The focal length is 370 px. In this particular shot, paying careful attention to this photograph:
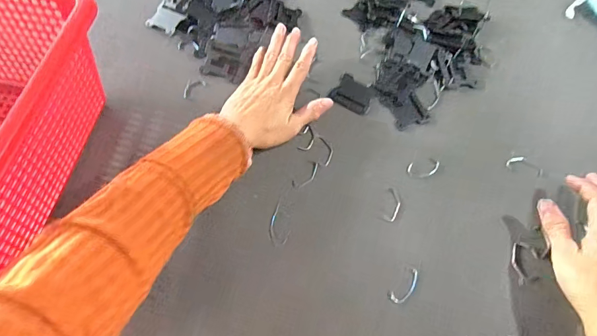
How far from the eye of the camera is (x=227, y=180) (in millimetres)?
347

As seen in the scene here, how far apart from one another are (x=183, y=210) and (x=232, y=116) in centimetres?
11.6

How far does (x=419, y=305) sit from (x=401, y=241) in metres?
0.060

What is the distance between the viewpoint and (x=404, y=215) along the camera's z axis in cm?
37.9

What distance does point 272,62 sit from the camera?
0.430 metres

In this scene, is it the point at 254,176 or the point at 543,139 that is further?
the point at 543,139

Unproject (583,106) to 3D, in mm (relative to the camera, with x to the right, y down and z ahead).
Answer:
(361, -78, 468)

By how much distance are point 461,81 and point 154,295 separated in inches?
16.65

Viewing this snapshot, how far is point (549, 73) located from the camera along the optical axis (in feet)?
1.610

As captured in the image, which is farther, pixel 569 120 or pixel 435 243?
pixel 569 120

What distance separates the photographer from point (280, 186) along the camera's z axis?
0.386m

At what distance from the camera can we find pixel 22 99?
263 millimetres

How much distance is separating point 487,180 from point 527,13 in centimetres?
29.5

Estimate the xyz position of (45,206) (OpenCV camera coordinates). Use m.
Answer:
(-0.228, 0.034, 0.334)

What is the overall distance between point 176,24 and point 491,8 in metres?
0.444

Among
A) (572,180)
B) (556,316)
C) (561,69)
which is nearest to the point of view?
(556,316)

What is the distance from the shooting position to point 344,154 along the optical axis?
1.340ft

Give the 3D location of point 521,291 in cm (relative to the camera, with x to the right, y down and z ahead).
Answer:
(21.3, 11.7, 35.2)

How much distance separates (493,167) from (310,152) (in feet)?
0.684

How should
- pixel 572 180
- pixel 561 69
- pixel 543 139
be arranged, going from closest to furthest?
pixel 572 180 → pixel 543 139 → pixel 561 69

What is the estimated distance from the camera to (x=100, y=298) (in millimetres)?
238

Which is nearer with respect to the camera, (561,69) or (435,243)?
(435,243)

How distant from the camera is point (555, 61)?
1.642ft
